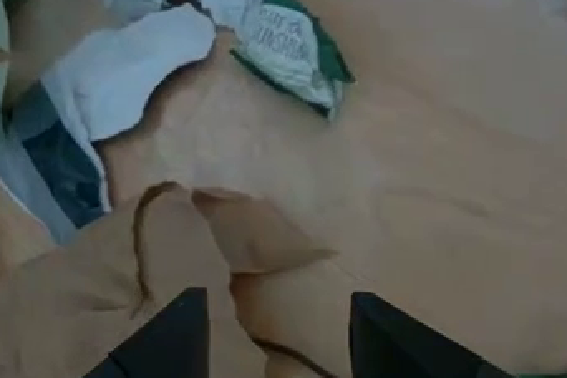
Please find the distance between the brown paper at pixel (138, 281) and the gripper's fingertips.
9.0 cm
